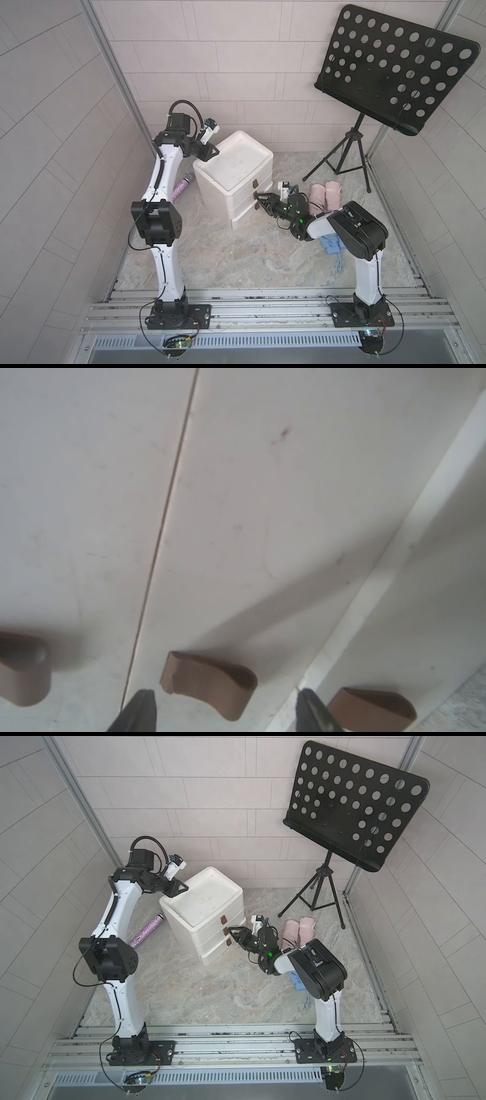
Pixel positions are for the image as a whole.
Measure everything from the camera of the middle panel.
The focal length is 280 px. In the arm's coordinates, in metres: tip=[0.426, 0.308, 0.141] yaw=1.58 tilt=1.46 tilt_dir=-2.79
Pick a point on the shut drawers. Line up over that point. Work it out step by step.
Shut drawers: pixel (10, 494)
Going straight down, the gripper lands at: (479, 727)
Offset right in the picture ≈ 0.038 m (measured in the arm's xy plane; from this camera angle, the point appears left of the landing spot)
Offset up in the picture ≈ 0.029 m
Picture right, in the arm's axes = (cos(yaw), sin(yaw)) = (cos(1.58), sin(1.58)) = (-0.009, 1.000)
Picture up, in the arm's axes = (-sin(yaw), cos(yaw)) = (-1.000, -0.009)
Move = offset right × picture right + offset up × picture up = 0.038 × (-0.009, 1.000) + 0.029 × (-1.000, -0.009) = (-0.029, 0.038) m
Target = tip + move = (0.426, 0.308) + (-0.029, 0.038) = (0.397, 0.346) m
Length of the move = √((-0.029)² + 0.038²) = 0.048 m
Lined up already (within 0.02 m)? 0.048 ≥ 0.02, so no
